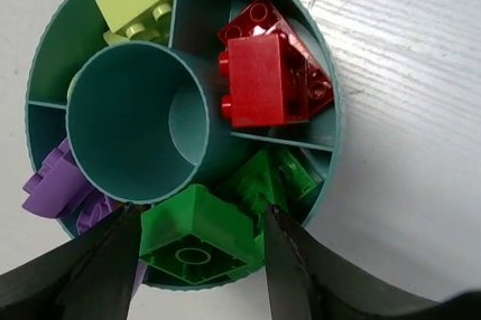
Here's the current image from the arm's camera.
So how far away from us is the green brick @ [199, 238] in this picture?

0.159 m.

